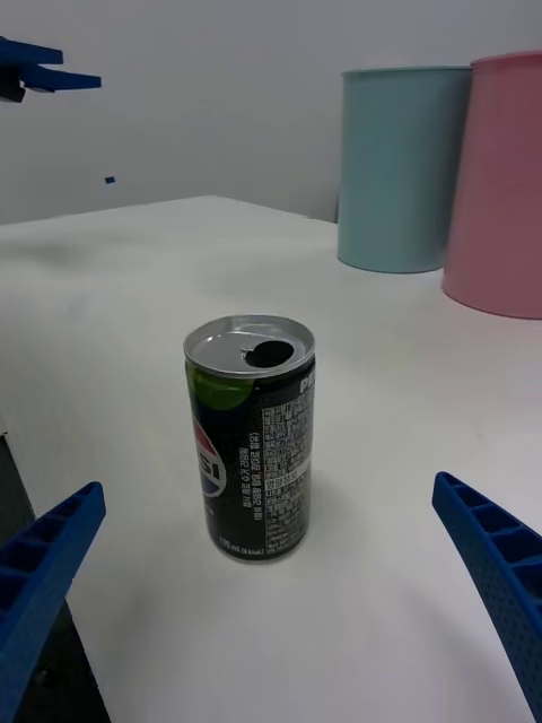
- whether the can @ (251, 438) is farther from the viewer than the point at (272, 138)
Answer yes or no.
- no
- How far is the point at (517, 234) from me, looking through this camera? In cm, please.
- Roughly 40 centimeters.
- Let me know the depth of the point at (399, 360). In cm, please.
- 37 centimeters from the camera.
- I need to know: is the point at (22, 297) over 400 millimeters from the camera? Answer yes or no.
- yes
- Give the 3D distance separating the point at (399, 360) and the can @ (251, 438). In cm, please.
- It comes to 23 centimeters.
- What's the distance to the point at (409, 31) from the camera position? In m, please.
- The depth is 1.89 meters.
